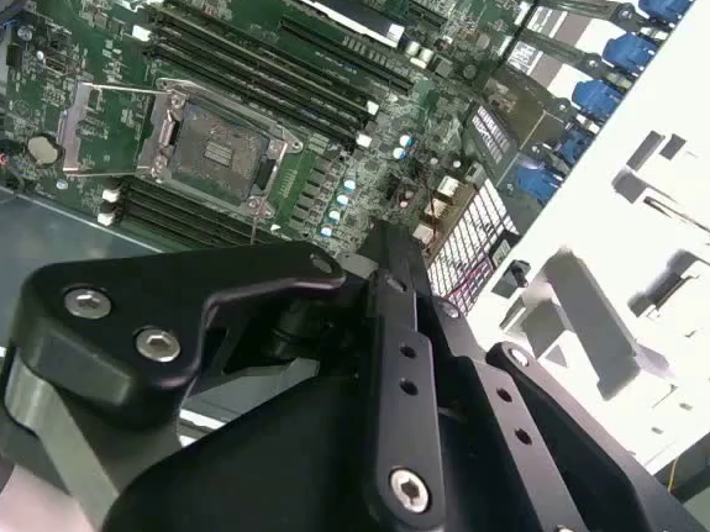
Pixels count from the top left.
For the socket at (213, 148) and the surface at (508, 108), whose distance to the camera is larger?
socket at (213, 148)
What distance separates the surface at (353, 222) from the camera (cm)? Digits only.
37.0
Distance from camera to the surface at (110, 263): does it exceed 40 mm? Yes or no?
yes
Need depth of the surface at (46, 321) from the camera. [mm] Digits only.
67
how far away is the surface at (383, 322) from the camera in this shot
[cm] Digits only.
10.0
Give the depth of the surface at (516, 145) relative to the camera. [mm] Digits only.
230
